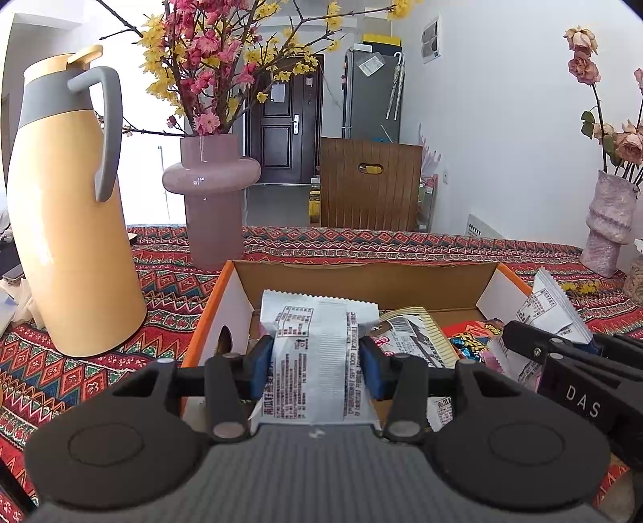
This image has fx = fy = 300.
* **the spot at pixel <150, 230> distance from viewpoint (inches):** 23
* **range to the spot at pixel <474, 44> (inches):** 45
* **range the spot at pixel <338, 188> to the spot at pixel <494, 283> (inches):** 34
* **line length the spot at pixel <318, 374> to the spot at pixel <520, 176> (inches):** 51
